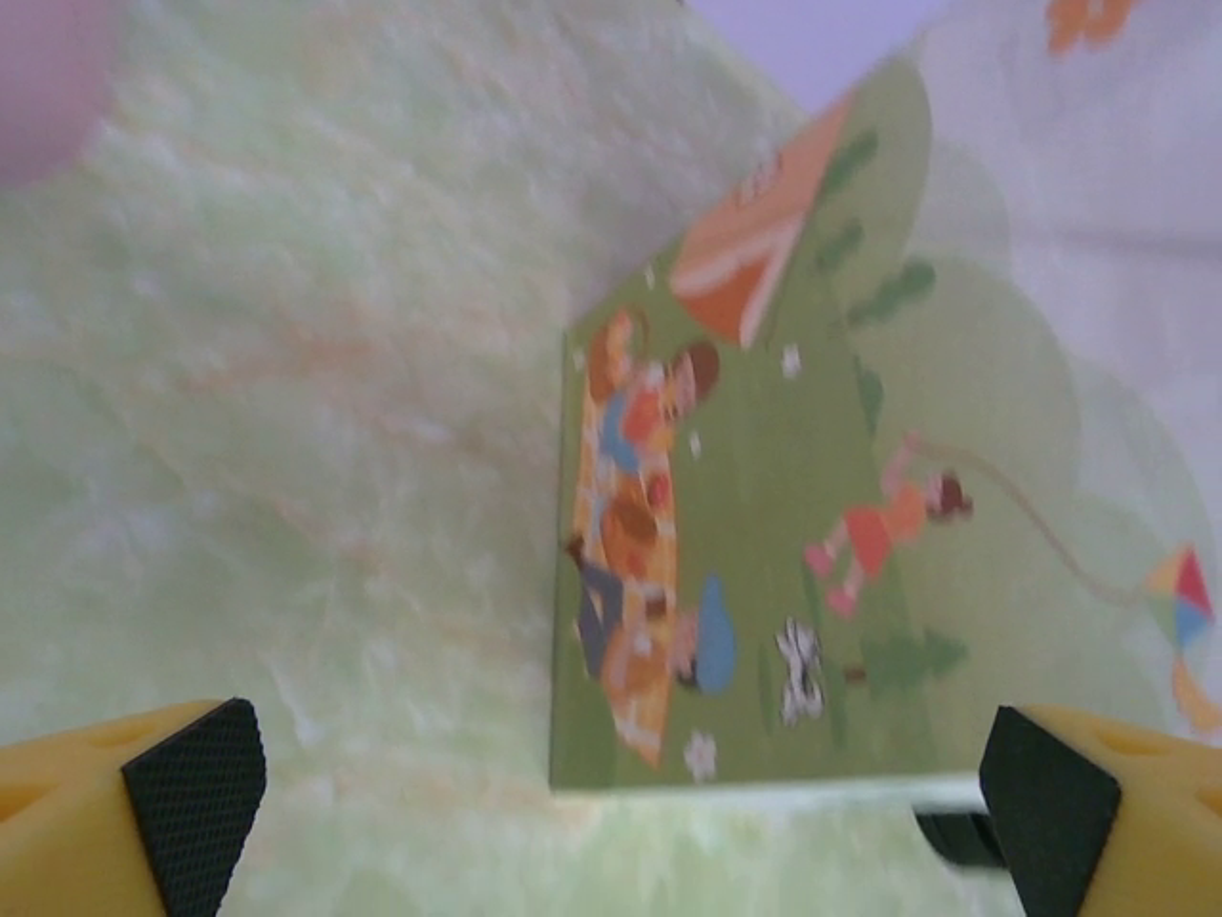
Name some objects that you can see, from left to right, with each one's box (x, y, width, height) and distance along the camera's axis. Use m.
green illustrated box: [552, 2, 670, 802], 0.190 m
pink object: [804, 544, 28, 35], 0.207 m
pink object: [827, 588, 30, 33], 0.197 m
black plastic object: [915, 812, 91, 59], 0.383 m

